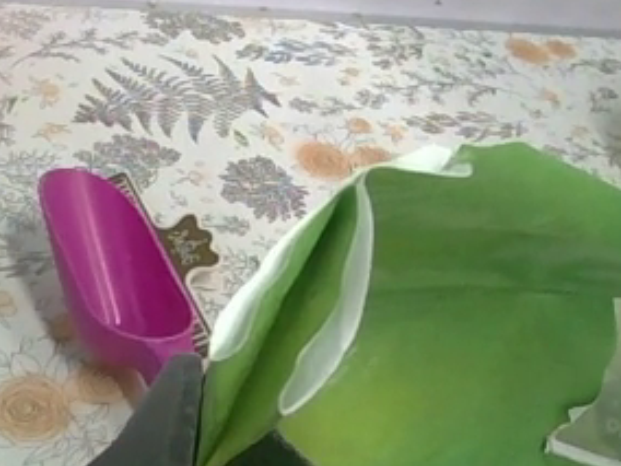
How far is the purple scoop located at <110, 272> from the open green bag located at <473, 381>? (in m) Number only.
0.320

Which sits closer to the camera, the purple scoop located at <110, 272> or the open green bag located at <473, 381>, in this frame?
open green bag

Of the surface at <79, 248> and the surface at <580, 243>, which has the smaller depth?
surface at <580, 243>

distance the surface at <493, 1> and the surface at <580, 243>
(in m) Number only.
0.775

Distance of the surface at <250, 211> from the lens? (in m) Number only.
0.593

